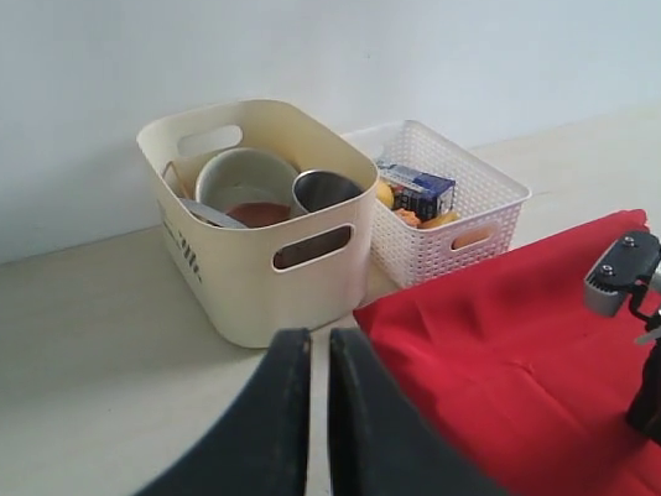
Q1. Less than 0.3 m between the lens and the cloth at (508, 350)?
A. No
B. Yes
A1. A

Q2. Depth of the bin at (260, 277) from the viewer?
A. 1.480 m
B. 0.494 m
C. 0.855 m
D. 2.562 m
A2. B

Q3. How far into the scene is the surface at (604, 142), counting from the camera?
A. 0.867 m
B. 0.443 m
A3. A

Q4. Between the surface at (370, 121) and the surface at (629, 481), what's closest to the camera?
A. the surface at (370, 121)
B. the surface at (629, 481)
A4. B

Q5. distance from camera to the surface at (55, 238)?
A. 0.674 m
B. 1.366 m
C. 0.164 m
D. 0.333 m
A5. A

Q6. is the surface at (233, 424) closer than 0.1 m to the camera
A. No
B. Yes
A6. B

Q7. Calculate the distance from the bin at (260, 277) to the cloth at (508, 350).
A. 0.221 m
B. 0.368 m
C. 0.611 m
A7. A

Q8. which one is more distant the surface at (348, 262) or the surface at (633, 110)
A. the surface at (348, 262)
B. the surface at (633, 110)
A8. B

